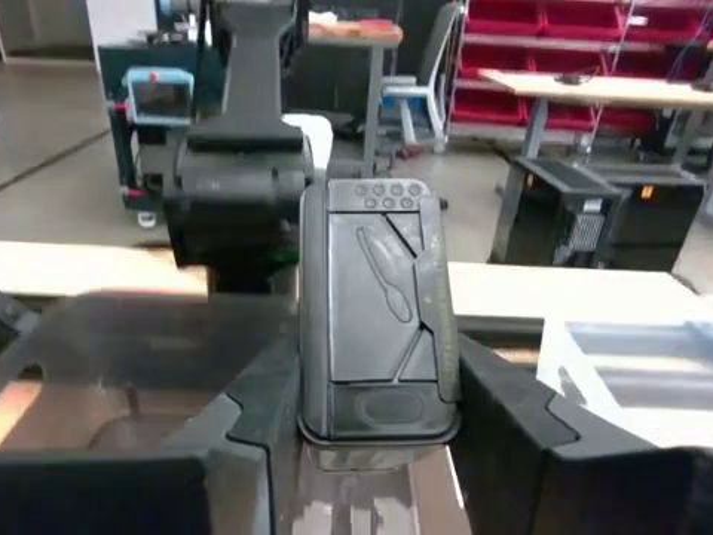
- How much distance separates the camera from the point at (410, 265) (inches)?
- That's 4.0 inches.
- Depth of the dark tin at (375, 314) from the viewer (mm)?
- Somewhere near 95 millimeters.
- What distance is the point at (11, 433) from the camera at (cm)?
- The camera is 20.4 centimeters from the point at (11, 433).
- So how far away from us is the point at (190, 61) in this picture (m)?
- Estimated at 2.122 meters.
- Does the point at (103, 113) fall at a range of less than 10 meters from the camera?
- Yes.
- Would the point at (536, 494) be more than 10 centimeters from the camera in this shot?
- No.
